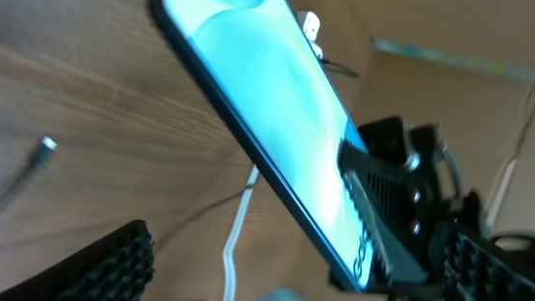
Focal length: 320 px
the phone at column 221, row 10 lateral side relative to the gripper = left
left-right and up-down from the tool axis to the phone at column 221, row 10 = 0.9 in to the left; 2.3 in up
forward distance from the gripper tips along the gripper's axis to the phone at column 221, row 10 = 2.0 in
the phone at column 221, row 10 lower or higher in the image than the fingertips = higher
